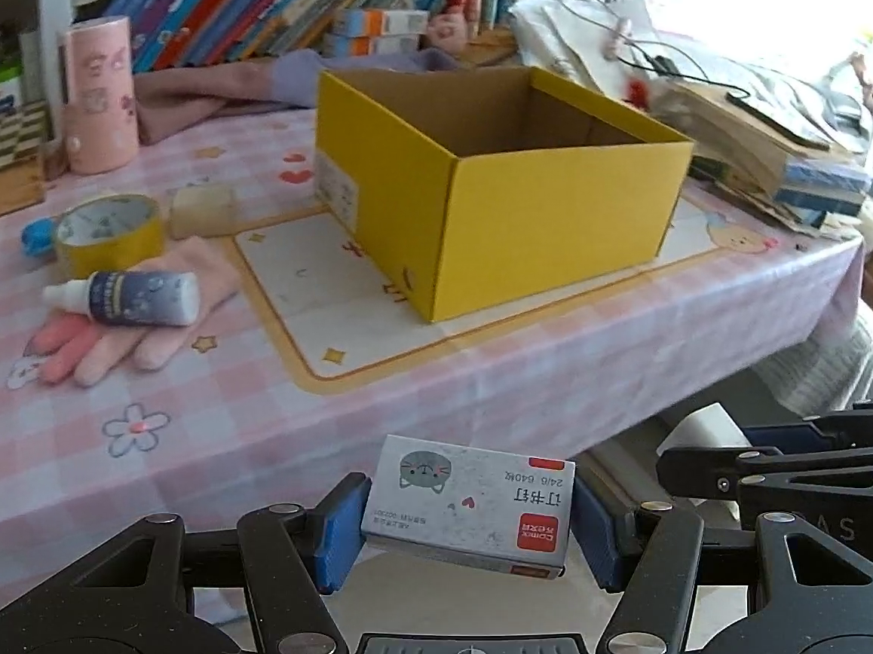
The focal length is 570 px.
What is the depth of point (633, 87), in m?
0.73
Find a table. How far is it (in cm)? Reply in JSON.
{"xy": [96, 490], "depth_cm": 22.6}
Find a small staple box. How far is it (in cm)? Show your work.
Position in the image: (469, 516)
Endpoints: (369, 492), (569, 522)
Size in the image = sqrt((569 - 369)^2 + (522 - 492)^2) = 202 px
Physical size ≈ 4.9 cm
Depth = focal length * physical size / size in the image = 570 * 4.9 / 202 = 13.8 cm
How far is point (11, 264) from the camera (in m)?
0.34
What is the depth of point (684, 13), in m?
1.37
